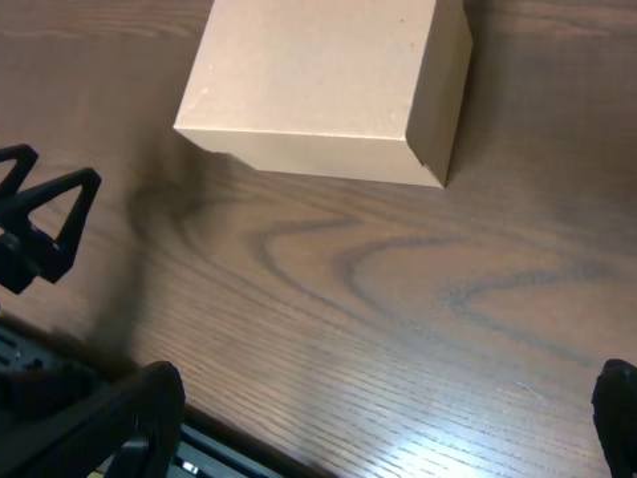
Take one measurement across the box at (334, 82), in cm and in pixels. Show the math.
Actual span ≈ 21.1 cm
Edges: (193, 69), (461, 94)
Span in pixels = √((461 - 193)² + (94 - 69)²) = 269 px
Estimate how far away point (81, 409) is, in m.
0.070
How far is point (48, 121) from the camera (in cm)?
58.3
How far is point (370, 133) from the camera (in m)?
0.265
